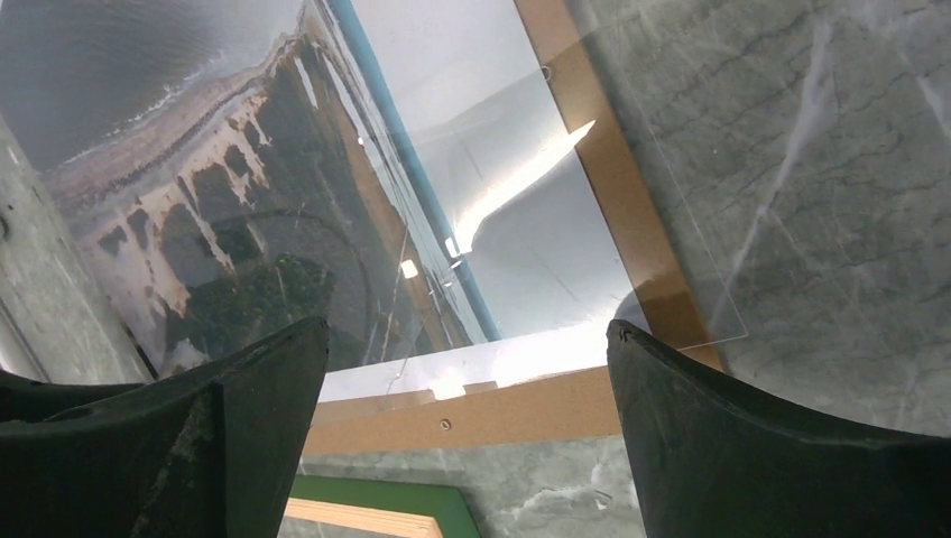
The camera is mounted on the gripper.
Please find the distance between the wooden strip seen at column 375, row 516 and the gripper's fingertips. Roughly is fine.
about 16 centimeters

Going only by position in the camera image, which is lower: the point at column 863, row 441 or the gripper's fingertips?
the point at column 863, row 441

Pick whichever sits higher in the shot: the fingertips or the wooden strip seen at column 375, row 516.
the fingertips

